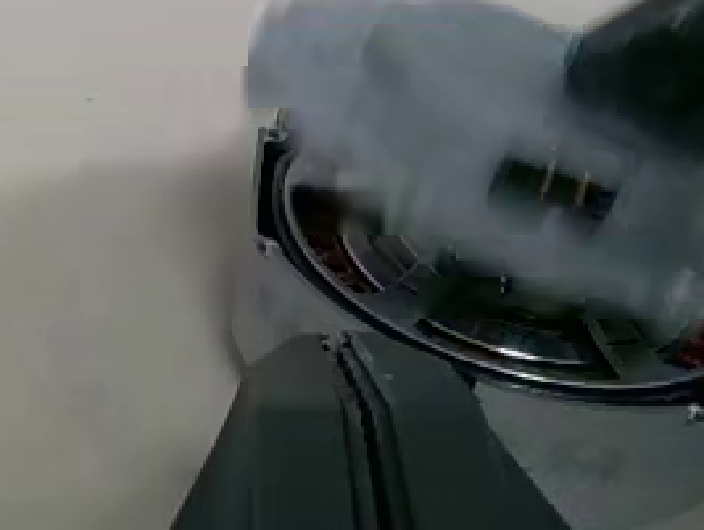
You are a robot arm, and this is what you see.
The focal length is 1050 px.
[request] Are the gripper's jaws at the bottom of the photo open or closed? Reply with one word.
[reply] Closed
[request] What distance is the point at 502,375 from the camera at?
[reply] It's 14.5 cm away.
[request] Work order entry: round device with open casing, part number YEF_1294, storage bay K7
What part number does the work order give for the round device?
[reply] The work order gives the part number as YEF_1294.
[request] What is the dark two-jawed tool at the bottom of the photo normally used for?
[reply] It is normally used for gripping and holding objects.
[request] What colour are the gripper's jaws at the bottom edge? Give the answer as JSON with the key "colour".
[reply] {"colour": "dark grey"}
